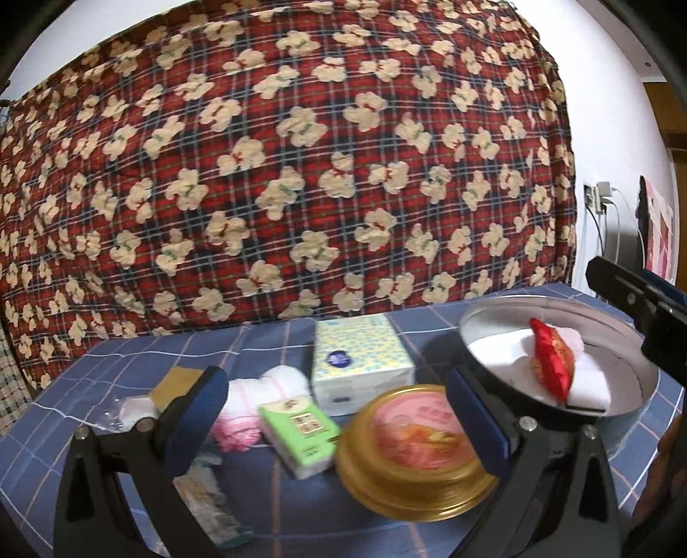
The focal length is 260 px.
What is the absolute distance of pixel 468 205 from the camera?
46.3 centimetres

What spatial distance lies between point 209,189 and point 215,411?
1.223 feet

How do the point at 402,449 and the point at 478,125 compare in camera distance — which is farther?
the point at 478,125

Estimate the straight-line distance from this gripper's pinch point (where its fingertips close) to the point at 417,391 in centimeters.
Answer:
9.4

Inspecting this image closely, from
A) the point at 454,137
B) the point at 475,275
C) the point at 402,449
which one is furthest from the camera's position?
the point at 475,275

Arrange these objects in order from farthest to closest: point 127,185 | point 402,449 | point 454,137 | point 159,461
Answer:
point 454,137, point 127,185, point 402,449, point 159,461

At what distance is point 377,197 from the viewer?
16.52 inches

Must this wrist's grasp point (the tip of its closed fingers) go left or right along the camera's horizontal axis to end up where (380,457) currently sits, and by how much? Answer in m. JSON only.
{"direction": "right", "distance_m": 0.026}

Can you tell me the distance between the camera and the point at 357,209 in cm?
42.0

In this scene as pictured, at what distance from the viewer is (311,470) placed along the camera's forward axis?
160 mm

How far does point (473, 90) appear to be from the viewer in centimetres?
38.0

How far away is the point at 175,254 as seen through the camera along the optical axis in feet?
1.26

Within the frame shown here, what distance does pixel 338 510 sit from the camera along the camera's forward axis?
139 mm

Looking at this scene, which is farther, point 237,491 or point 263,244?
point 263,244

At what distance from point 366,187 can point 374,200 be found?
26mm

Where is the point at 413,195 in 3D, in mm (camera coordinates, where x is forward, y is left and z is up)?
(430, -137, 174)

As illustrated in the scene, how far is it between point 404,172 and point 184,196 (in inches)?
14.66

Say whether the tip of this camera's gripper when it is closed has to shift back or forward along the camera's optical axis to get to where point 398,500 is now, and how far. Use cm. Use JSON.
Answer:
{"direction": "back", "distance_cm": 1.9}

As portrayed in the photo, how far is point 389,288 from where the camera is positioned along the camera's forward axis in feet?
1.60

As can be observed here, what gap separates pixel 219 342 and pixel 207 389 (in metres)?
0.35

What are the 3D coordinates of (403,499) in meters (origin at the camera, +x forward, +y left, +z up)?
(0.112, -0.038, -0.117)

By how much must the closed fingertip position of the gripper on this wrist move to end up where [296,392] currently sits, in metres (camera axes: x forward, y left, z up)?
(0.101, 0.037, -0.058)

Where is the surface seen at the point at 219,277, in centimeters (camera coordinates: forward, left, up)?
(41.1, 19.7, 2.7)

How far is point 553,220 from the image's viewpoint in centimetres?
50.0

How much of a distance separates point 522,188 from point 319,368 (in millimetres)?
574

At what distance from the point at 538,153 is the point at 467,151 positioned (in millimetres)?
258

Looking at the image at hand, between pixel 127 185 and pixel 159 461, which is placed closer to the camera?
pixel 159 461
